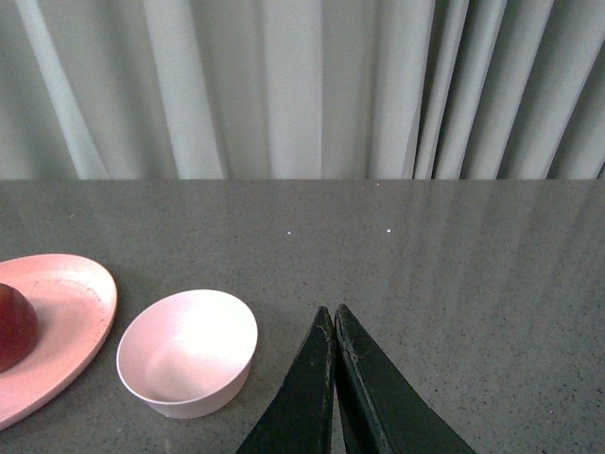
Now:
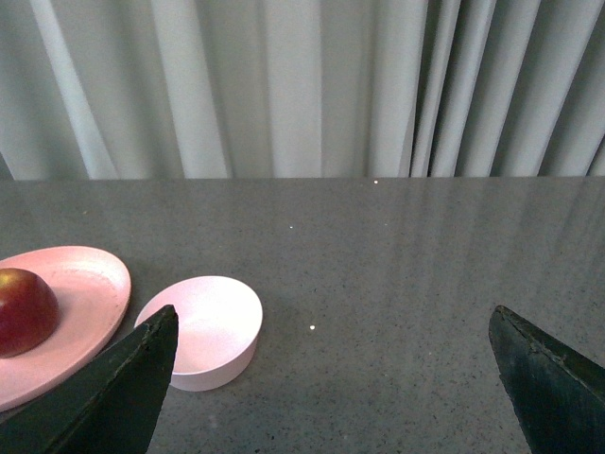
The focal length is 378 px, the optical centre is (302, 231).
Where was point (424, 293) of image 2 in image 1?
[430, 307]
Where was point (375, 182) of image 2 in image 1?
[377, 184]
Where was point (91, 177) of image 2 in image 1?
[80, 177]
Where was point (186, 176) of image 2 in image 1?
[180, 176]
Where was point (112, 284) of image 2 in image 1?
[97, 295]
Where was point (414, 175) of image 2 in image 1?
[418, 177]
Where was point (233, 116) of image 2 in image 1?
[228, 115]
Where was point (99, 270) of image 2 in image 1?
[85, 279]
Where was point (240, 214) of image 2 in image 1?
[236, 218]
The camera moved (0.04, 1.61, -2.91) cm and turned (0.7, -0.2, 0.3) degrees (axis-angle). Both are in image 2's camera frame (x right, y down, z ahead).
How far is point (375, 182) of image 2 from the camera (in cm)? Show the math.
Match in image 1: (377, 184)
Lens distortion: small
With the camera's turn undone = (377, 184) rotated by (-0.7, 0.2, -0.3) degrees = (378, 188)
Parallax in y = 188 - 182 = 6 px, too small to triangulate
Estimated depth ~ 74.0 cm
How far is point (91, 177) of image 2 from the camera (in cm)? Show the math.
Match in image 1: (80, 177)
Lens distortion: small
With the camera's turn undone = (80, 177) rotated by (-0.7, 0.2, -0.3) degrees = (82, 183)
Parallax in x = 82 - 91 = -9 px, too small to triangulate
Estimated depth ~ 76.9 cm
